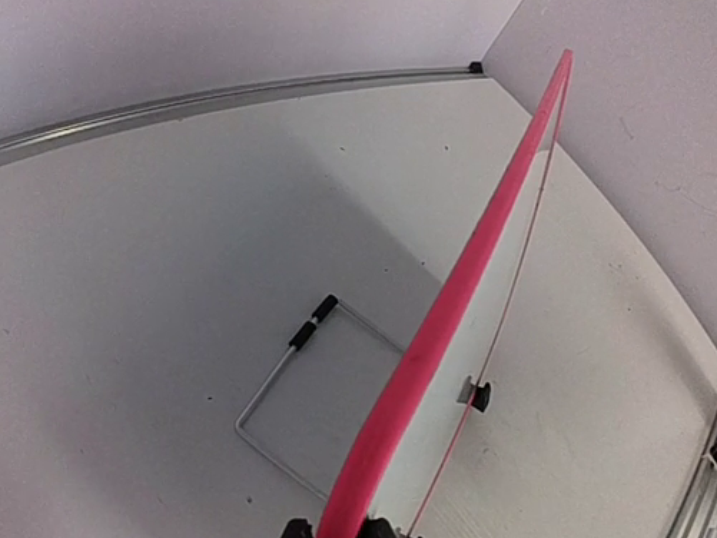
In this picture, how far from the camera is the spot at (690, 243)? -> approx. 727 mm
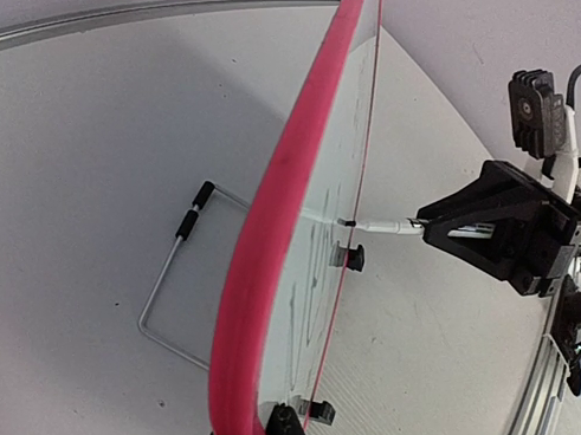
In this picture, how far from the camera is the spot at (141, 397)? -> approx. 255 mm
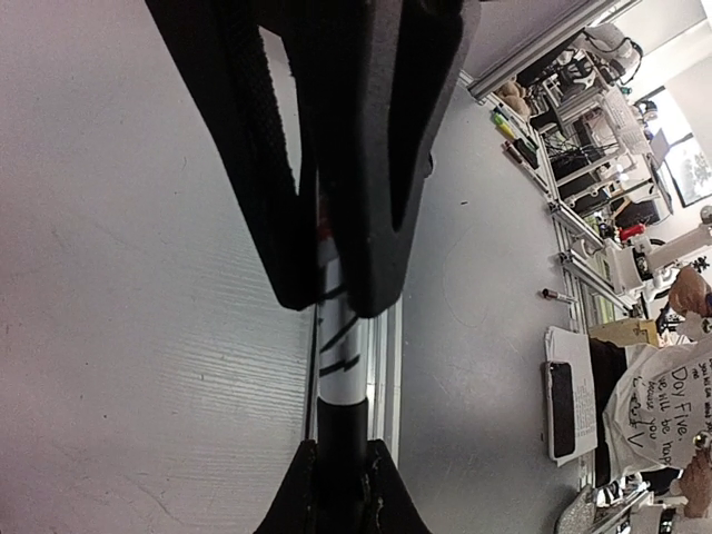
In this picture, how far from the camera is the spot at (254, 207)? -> approx. 64 mm
